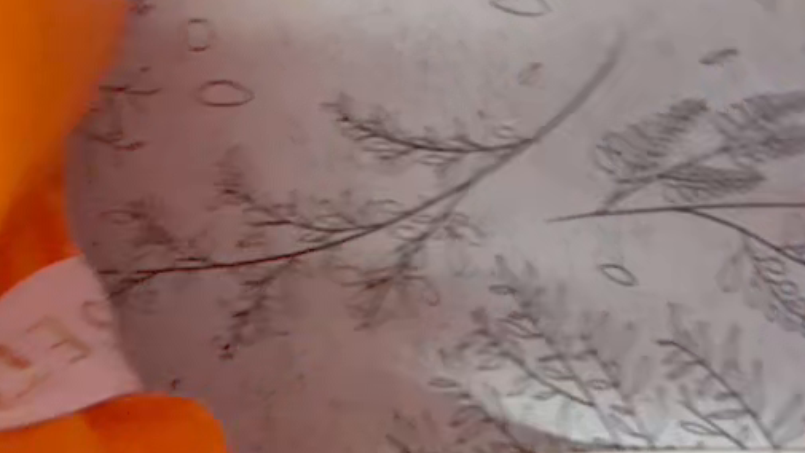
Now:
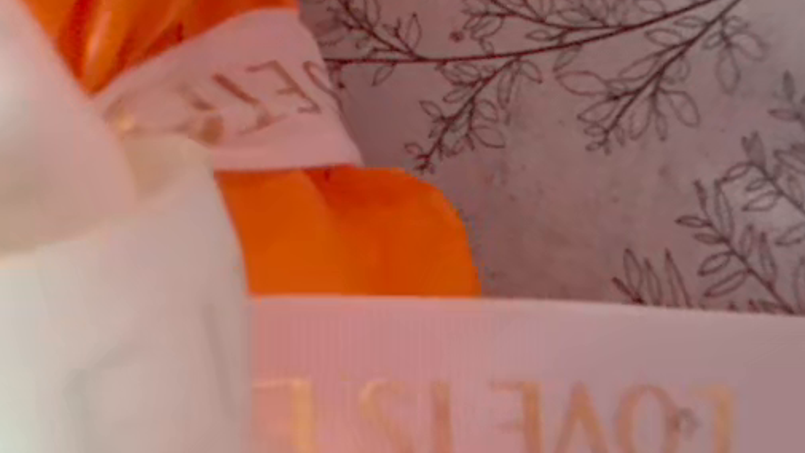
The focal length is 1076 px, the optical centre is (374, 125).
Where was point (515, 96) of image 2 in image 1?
[293, 290]
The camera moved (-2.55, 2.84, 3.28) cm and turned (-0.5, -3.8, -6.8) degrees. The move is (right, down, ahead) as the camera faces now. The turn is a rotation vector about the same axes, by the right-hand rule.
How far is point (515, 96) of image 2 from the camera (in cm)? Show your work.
Match in image 1: (293, 290)
Lens distortion: small, but non-square pixels can throw off triangulation
Depth ≈ 15.8 cm
